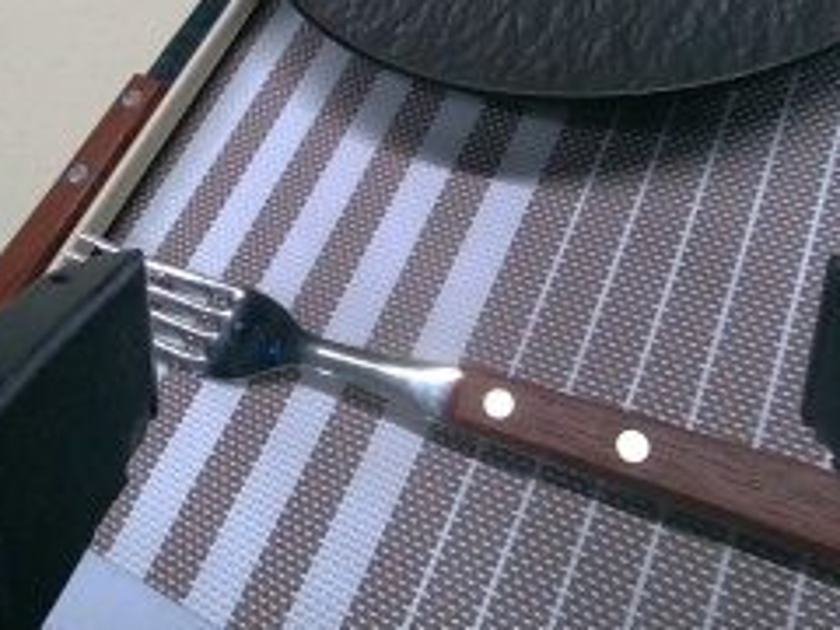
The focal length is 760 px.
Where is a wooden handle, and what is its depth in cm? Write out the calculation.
Location: (736, 484)
Edge pixels: (705, 515), (731, 443)
Apparent size = √((731 − 705)² + (515 − 443)²) = 77 px
Physical size ≈ 1.4 cm
Depth = focal length × physical size ÷ apparent size = 760 × 1.4 ÷ 77 = 13.8 cm
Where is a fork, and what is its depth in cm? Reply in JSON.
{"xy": [225, 334], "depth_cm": 18.6}
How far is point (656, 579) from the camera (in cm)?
14.5
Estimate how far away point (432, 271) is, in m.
0.186
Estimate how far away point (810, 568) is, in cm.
14.0
